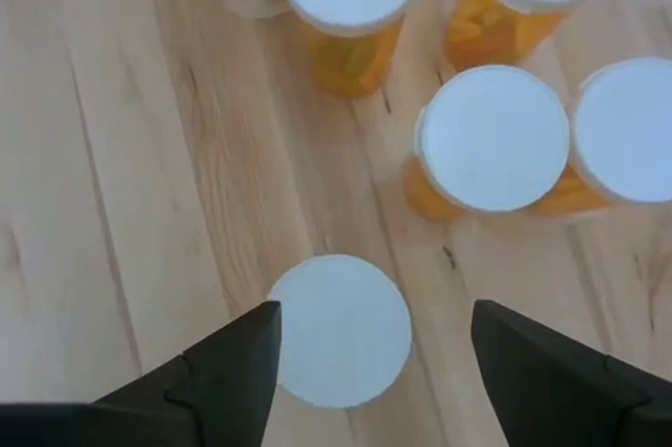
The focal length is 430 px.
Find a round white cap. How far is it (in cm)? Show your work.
Position in the image: (651, 118)
Edges: (650, 58), (650, 202)
Size in pixels = 202 - 58 = 144 px
Actual size ≈ 4.5 cm
Distance = focal length × actual size / size in pixels = 430 × 4.5 / 144 = 13.4 cm
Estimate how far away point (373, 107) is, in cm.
19.8
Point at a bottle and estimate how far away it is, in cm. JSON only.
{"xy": [352, 27], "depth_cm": 13.5}
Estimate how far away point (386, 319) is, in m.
0.126
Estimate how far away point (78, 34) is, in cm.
20.2
